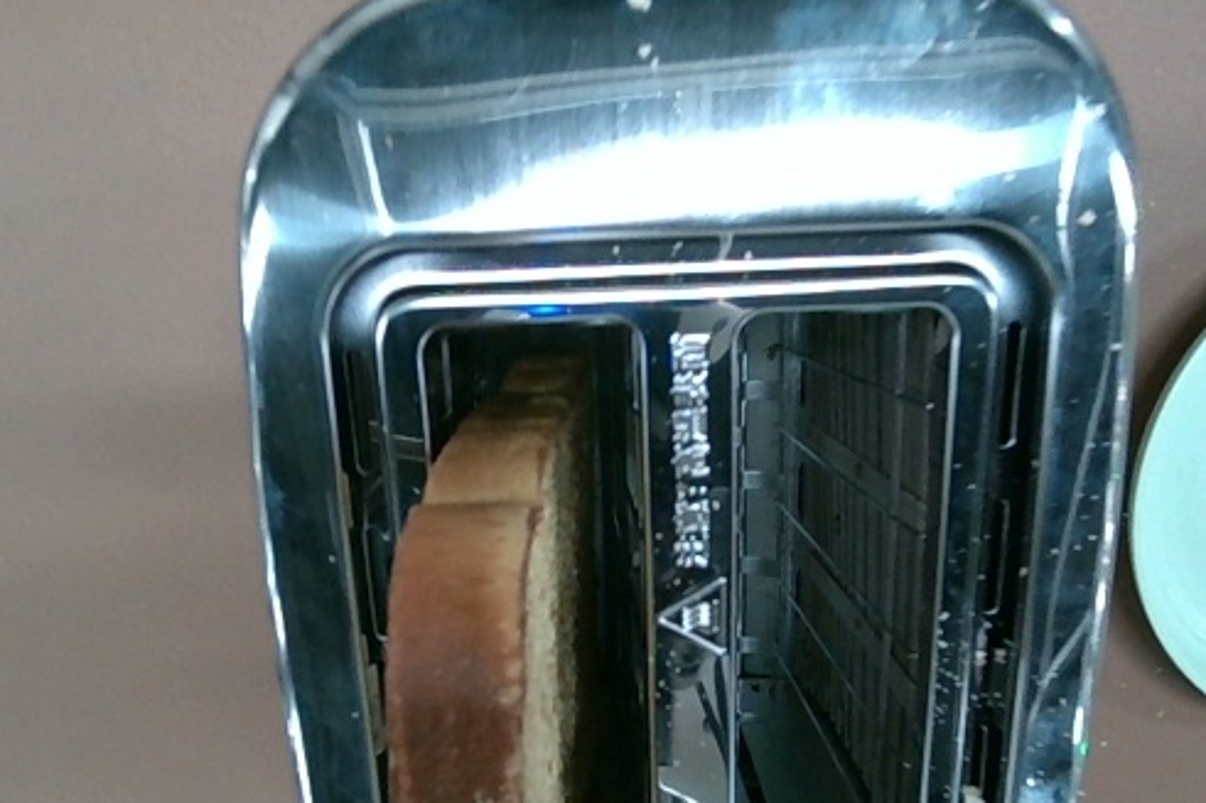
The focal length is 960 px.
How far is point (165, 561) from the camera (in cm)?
35.6
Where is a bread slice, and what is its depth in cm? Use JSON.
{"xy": [492, 583], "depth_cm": 12.9}
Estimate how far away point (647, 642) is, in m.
0.17
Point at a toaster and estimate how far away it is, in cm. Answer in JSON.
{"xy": [806, 187], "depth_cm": 14.7}
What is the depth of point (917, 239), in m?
0.15
